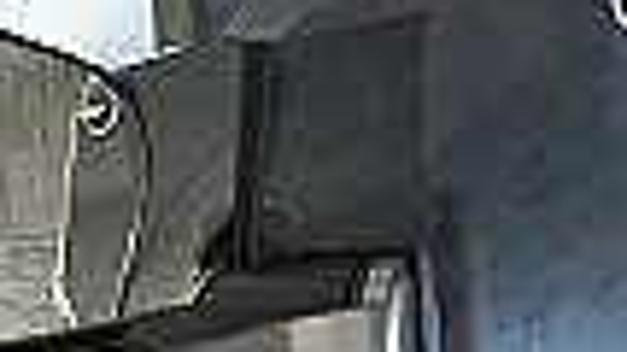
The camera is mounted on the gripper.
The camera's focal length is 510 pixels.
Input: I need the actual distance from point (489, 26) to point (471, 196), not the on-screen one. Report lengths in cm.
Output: About 14.8cm.
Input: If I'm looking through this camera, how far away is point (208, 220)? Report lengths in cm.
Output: About 51.4cm.
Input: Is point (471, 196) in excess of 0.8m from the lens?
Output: No.
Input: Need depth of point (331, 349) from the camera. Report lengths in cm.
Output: About 27.9cm.
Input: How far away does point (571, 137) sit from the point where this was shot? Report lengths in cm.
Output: About 38.0cm.
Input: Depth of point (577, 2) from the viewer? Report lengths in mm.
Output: About 402mm.
